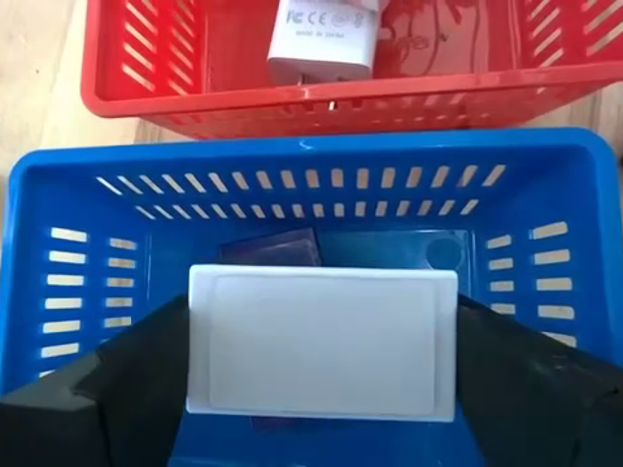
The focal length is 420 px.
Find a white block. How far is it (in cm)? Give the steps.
Location: (318, 340)
Endpoints: (320, 417), (323, 267)
Size in the image = √((323 − 320)² + (417 − 267)²) = 150 px
True size ≈ 3.3 cm
Depth = focal length × true size ÷ size in the image = 420 × 3.3 ÷ 150 = 9.2 cm
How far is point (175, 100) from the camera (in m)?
0.111
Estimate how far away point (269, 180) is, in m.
0.119
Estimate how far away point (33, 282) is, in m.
0.117
